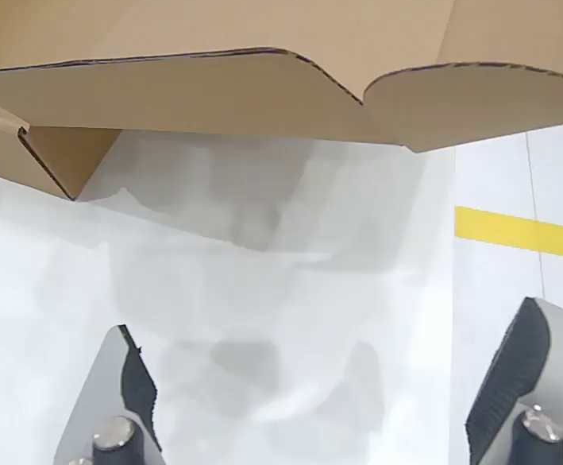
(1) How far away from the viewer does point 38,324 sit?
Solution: Around 0.24m
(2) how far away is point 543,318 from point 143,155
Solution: Around 0.28m
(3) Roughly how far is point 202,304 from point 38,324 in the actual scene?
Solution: Around 0.10m
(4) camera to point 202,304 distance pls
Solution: Around 0.25m
